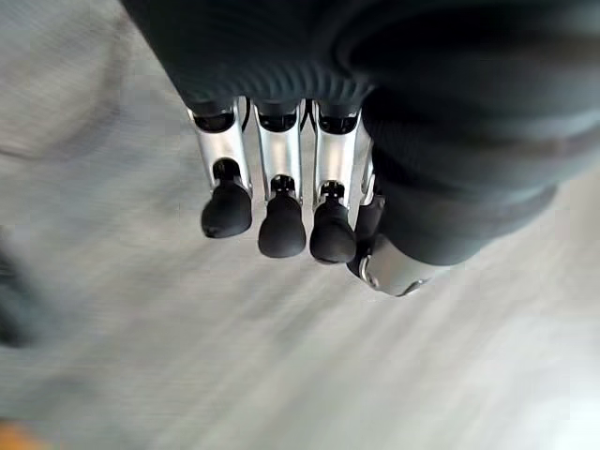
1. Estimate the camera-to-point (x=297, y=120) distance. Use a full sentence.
The z-distance from the camera to point (x=297, y=120) is 0.137m.
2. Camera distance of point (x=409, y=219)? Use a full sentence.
From where the picture was taken, point (x=409, y=219) is about 0.092m away.
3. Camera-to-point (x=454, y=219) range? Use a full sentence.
Point (x=454, y=219) appears at a camera distance of 0.081m.
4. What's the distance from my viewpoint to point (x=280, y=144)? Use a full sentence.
Looking through the camera, point (x=280, y=144) is about 0.139m away.
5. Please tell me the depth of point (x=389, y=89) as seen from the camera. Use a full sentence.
Point (x=389, y=89) lies at roughly 0.062m from the camera.
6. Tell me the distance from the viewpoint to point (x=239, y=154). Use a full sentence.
The range from the camera to point (x=239, y=154) is 0.135m.
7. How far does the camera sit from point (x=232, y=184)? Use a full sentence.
In camera coordinates, point (x=232, y=184) has a depth of 0.137m.
